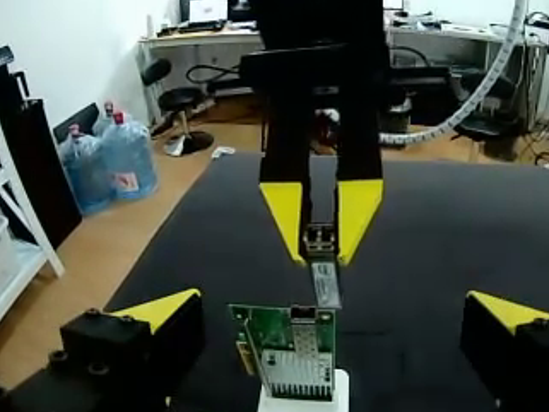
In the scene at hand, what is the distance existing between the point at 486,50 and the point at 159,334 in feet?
8.97

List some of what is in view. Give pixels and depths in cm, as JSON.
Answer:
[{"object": "module", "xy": [324, 257], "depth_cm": 16.0}]

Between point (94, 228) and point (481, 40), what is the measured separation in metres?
2.79

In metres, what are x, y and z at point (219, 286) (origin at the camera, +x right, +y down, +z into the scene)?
(-0.068, 0.098, 0.430)

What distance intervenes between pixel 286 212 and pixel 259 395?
0.766 ft

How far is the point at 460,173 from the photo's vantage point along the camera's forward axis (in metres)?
0.57

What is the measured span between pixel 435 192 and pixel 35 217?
5.190 feet

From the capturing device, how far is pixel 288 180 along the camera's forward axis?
0.539 ft

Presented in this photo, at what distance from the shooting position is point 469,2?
2.09m

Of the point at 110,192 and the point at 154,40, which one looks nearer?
the point at 110,192

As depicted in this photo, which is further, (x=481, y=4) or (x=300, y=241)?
(x=481, y=4)

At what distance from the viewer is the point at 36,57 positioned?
1.62m

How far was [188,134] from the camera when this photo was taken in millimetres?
2511

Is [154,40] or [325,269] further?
[154,40]

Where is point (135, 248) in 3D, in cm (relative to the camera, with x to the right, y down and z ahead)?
(-67.0, 21.5, 164.0)

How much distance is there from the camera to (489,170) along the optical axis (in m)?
0.56

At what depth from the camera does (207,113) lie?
302.5 cm

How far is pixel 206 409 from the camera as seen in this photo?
0.30 m
